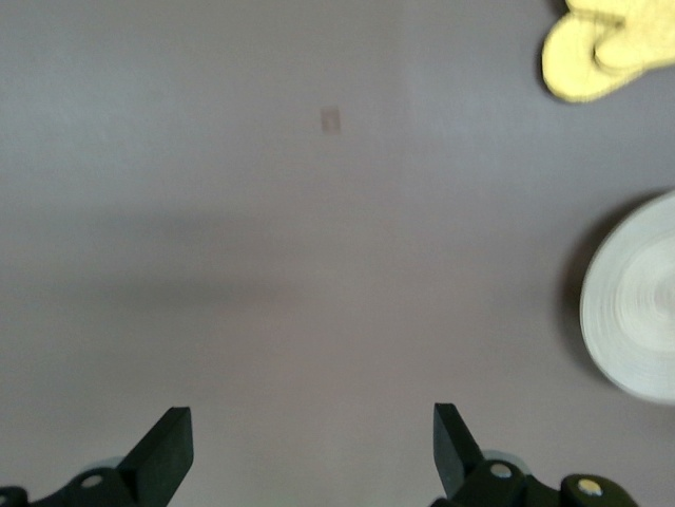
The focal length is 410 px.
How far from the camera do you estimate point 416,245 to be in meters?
0.558

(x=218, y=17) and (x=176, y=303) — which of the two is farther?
(x=176, y=303)

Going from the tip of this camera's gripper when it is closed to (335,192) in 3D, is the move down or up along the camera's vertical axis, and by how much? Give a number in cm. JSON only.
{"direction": "up", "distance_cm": 14.9}

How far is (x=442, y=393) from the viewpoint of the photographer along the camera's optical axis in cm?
60.7

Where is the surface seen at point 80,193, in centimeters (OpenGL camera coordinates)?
(-35.0, 8.6, -54.5)

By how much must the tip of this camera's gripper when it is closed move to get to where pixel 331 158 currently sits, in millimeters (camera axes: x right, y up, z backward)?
(-2, 192, -370)

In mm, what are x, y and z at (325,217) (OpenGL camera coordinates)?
(-21, 55, -550)

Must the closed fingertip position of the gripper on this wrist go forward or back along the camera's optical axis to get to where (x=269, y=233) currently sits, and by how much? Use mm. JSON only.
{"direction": "forward", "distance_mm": 392}

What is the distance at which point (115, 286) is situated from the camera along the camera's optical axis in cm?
57.3

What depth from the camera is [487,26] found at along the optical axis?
501mm

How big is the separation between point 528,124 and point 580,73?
0.080m

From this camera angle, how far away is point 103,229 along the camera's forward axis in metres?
0.555

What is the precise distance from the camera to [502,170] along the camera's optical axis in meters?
0.537

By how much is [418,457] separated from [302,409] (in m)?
0.198

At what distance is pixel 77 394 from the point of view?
60.9 cm

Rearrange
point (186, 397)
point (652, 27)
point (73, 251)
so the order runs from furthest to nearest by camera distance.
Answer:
point (186, 397) > point (73, 251) > point (652, 27)

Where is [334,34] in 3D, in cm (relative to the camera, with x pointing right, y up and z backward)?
(-0.7, 27.7, -50.3)

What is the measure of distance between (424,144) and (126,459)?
49.3 centimetres

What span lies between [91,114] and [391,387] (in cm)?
55.4

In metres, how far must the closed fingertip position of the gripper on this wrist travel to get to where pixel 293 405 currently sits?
0.478

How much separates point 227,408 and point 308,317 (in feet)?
0.629

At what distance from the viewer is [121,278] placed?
570mm

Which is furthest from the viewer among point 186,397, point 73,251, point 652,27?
point 186,397

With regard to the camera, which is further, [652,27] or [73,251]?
[73,251]

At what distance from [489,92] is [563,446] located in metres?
0.537

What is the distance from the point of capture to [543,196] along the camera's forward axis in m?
0.544

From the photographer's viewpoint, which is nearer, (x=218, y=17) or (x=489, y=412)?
(x=218, y=17)
